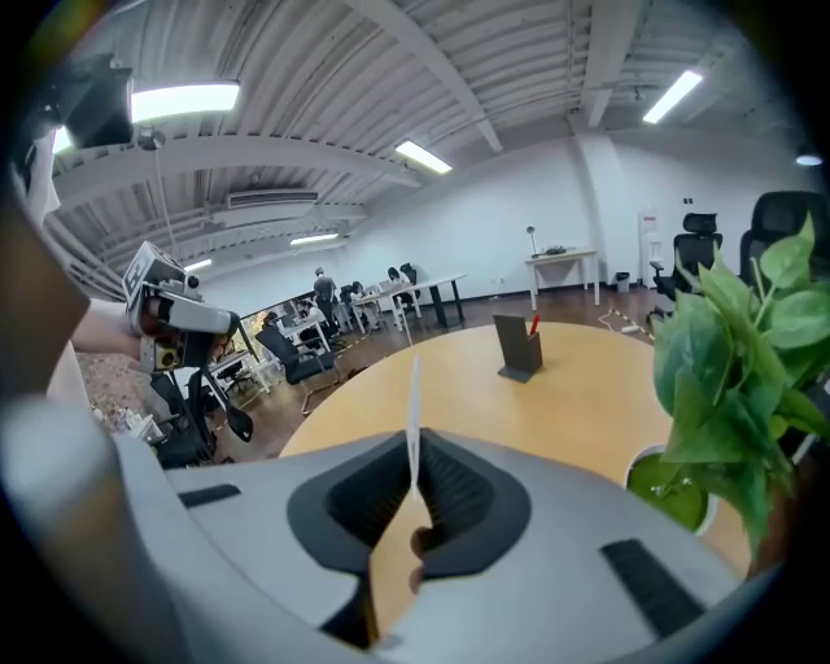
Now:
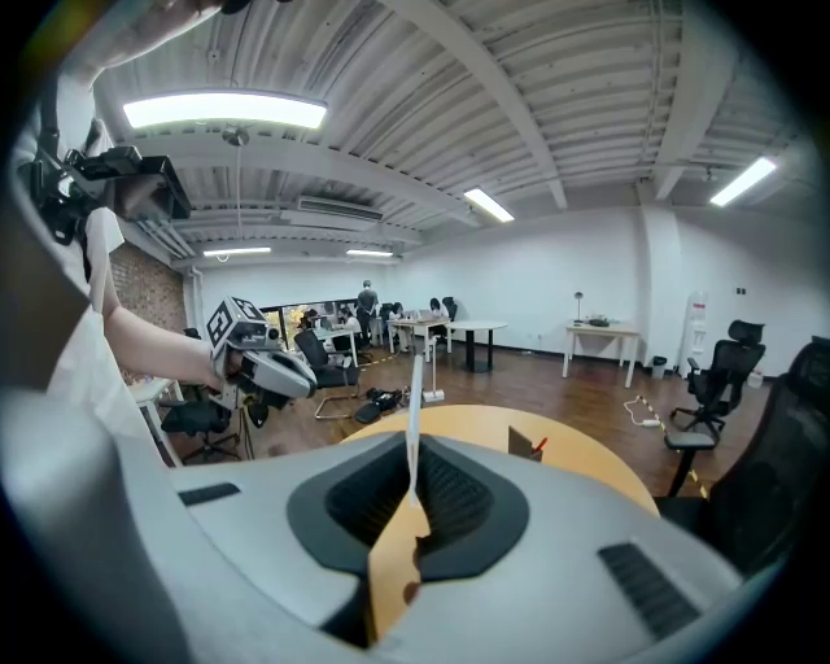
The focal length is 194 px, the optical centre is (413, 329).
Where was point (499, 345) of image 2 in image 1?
[466, 298]
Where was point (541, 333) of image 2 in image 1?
[503, 277]
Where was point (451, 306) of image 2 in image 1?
[410, 272]
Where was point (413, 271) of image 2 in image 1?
[363, 248]
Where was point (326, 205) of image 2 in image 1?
[257, 196]
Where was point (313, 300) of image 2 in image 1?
[270, 304]
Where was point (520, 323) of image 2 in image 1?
[480, 270]
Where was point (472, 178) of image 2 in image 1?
[402, 136]
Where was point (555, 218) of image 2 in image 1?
[493, 162]
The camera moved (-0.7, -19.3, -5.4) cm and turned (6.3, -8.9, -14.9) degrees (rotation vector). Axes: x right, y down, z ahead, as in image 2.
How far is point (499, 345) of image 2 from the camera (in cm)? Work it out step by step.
In image 1: (466, 298)
Lens distortion: small
With the camera's turn undone = (466, 298) rotated by (-6.3, 8.9, 14.9) degrees = (503, 338)
Disparity in y = 338 − 345 = -7 px, too small to triangulate
Depth ≈ 402.8 cm
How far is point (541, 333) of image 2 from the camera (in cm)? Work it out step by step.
In image 1: (503, 277)
Lens distortion: too large to triangulate
Depth ≈ 334.9 cm
